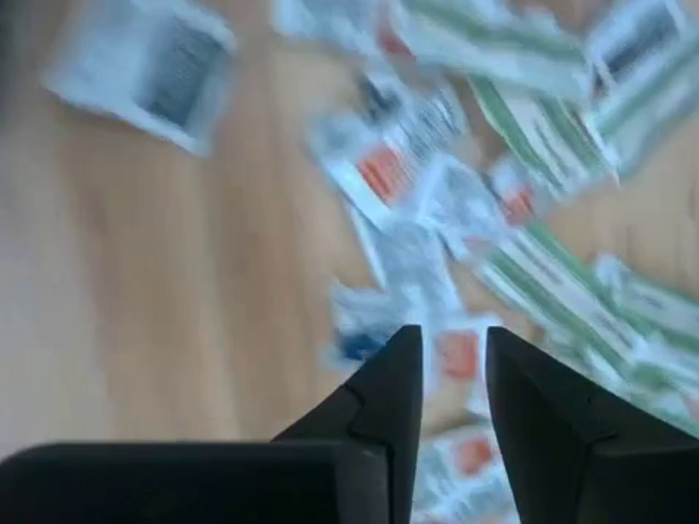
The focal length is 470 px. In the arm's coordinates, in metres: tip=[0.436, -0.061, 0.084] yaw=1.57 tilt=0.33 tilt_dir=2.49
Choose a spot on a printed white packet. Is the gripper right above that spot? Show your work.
Printed white packet: pixel (141, 67)
Where the gripper would land: (389, 285)
Offset right in the picture: about -0.090 m
Offset up in the picture: about 0.082 m
Picture right, in the arm's axes = (cos(yaw), sin(yaw)) = (cos(1.57), sin(1.57)) = (0.001, 1.000)
Picture up, in the arm's axes = (-sin(yaw), cos(yaw)) = (-1.000, 0.001)
Move = offset right * picture right + offset up * picture up = -0.090 * (0.001, 1.000) + 0.082 * (-1.000, 0.001) = (-0.082, -0.090) m
Goal = tip + move = (0.436, -0.061) + (-0.082, -0.090) = (0.354, -0.151) m
Length of the move = sqrt((-0.082)^2 + (-0.090)^2) = 0.122 m
Lined up (within 0.02 m)? 0.122 >= 0.02, so no
